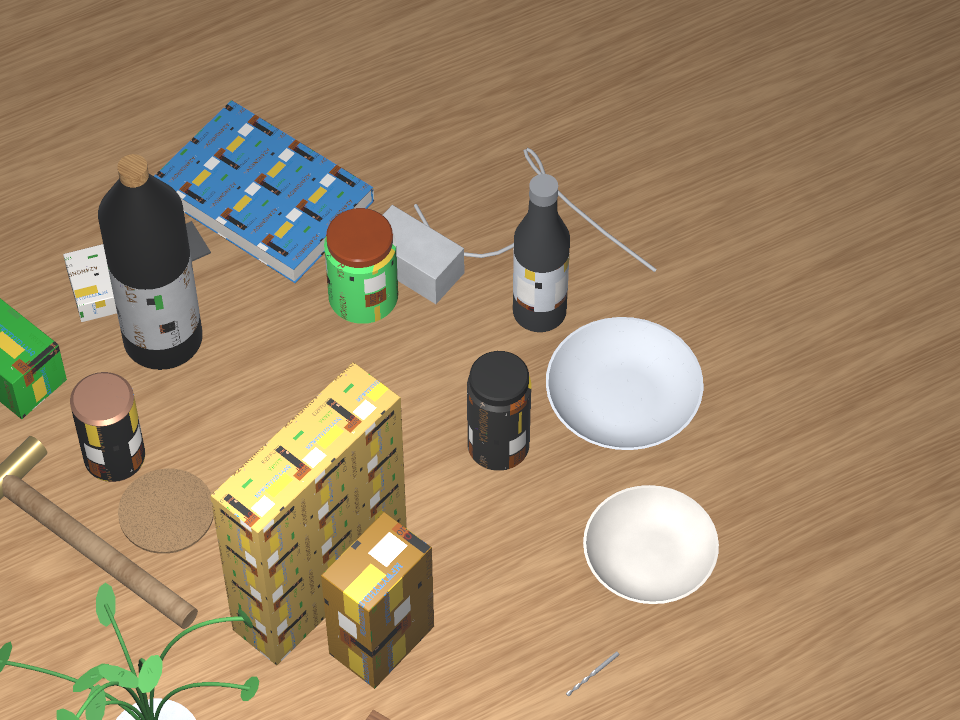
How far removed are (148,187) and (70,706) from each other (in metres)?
0.531

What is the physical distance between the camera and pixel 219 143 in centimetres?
308.1

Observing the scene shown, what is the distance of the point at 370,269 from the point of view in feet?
9.489

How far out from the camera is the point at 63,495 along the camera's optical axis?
2860 mm

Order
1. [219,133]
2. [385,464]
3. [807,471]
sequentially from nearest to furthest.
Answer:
[385,464]
[807,471]
[219,133]

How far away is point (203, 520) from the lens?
2.839m

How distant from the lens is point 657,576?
2803mm

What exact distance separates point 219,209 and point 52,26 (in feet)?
1.190

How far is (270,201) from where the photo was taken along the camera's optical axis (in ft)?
9.963

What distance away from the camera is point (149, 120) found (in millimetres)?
3134

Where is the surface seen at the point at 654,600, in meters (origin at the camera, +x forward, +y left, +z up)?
(2.768, -0.179, -0.247)

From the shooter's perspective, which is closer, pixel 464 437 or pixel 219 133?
pixel 464 437

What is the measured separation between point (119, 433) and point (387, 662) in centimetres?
36.9

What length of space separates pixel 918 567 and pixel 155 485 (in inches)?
31.85

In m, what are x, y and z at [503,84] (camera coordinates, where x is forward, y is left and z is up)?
(3.163, -0.028, 0.324)

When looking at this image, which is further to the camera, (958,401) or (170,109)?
(170,109)

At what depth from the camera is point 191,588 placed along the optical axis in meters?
2.800
